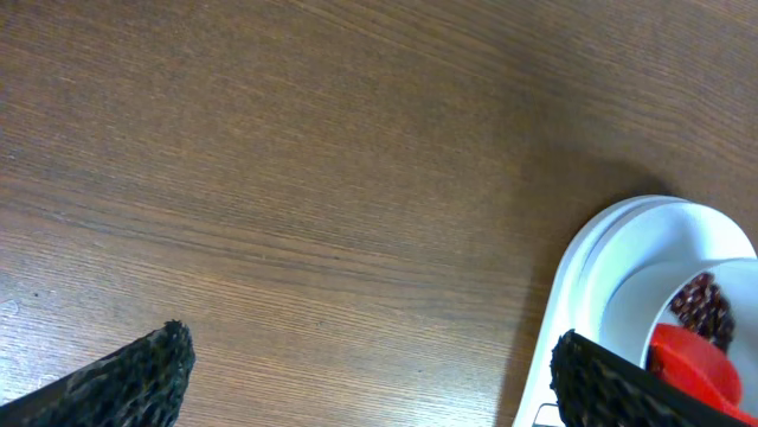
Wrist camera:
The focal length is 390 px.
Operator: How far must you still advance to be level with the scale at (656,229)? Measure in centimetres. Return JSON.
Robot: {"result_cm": 15.3}
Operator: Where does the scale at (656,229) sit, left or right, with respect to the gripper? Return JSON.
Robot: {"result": "right"}
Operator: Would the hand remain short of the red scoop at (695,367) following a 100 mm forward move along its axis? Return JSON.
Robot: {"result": false}
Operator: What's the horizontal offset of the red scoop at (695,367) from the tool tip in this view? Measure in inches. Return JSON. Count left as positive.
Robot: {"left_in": -6.8}
